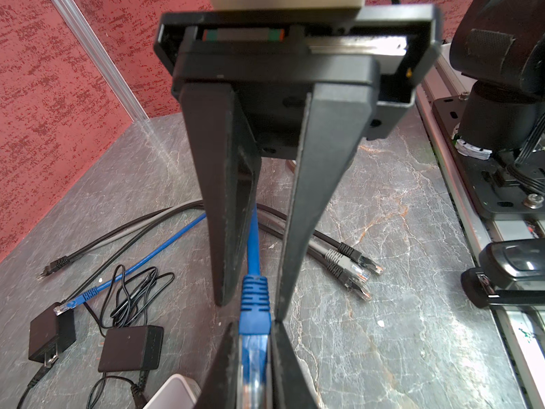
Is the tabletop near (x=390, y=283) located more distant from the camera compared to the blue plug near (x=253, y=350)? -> yes
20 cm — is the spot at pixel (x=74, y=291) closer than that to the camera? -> no
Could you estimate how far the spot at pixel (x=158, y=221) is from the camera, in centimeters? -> 34.5
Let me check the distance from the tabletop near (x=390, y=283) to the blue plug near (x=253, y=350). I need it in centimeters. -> 17.9
